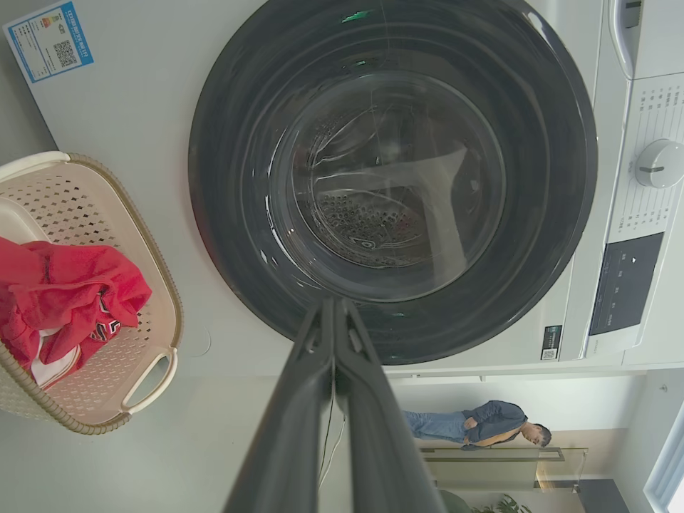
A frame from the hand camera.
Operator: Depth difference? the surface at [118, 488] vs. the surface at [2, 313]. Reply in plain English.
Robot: In this image, the surface at [118, 488] is behind the surface at [2, 313] by roughly 223mm.
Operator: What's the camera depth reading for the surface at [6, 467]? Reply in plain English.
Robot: From the viewpoint of this photo, the surface at [6, 467] is 368mm away.
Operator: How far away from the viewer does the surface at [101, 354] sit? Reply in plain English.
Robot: Measured from the camera, the surface at [101, 354] is 449mm away.
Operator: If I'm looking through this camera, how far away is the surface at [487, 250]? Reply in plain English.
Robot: The surface at [487, 250] has a depth from the camera of 435mm.
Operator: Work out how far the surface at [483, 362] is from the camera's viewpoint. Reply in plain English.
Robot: The surface at [483, 362] is at a depth of 493mm.
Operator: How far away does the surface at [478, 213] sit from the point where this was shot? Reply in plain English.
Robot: The z-distance from the camera to the surface at [478, 213] is 442mm.
